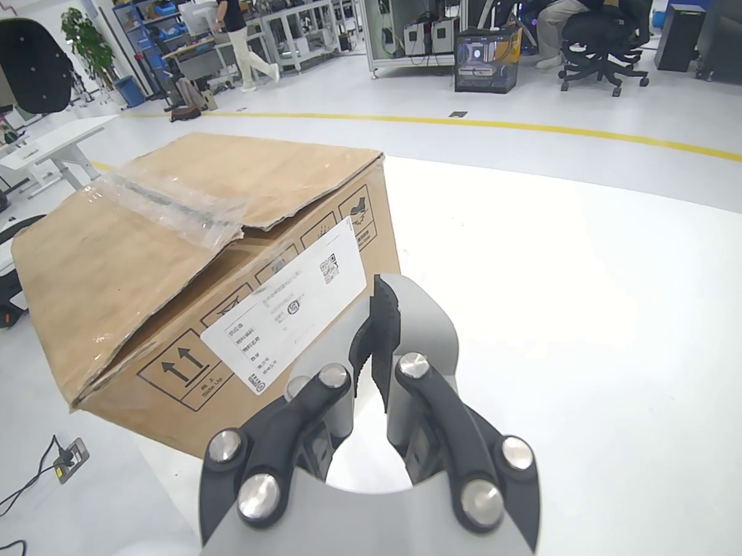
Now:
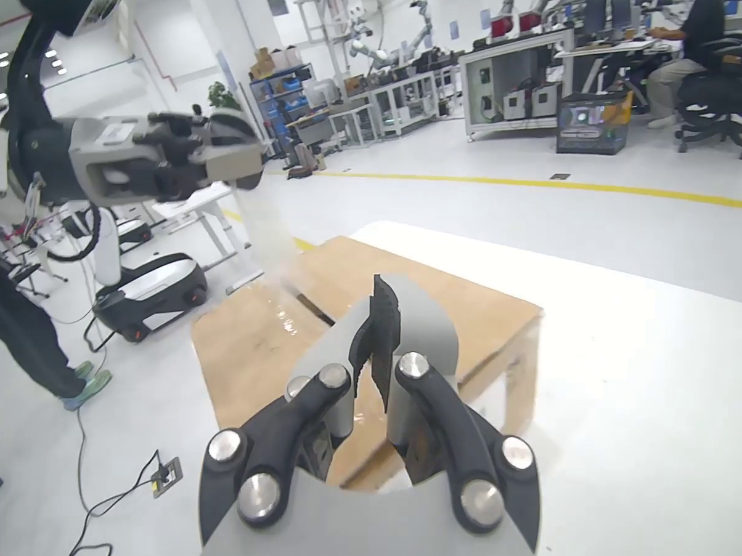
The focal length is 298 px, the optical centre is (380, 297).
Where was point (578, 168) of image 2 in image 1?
[475, 106]
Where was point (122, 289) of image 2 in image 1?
out of view
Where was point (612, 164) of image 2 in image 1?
[505, 102]
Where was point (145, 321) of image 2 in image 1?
[13, 301]
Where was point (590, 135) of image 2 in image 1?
[484, 73]
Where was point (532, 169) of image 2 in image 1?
[434, 107]
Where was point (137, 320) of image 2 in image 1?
[3, 301]
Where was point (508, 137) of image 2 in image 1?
[410, 75]
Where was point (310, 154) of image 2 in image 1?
[195, 91]
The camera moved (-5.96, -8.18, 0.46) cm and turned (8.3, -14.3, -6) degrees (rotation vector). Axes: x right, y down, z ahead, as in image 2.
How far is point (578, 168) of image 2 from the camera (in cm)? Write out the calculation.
In image 1: (475, 106)
Lens distortion: too large to triangulate
Depth ≈ 222.5 cm
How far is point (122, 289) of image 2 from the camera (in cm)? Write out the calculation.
In image 1: out of view, so can't triangulate
Depth ≈ 176.8 cm
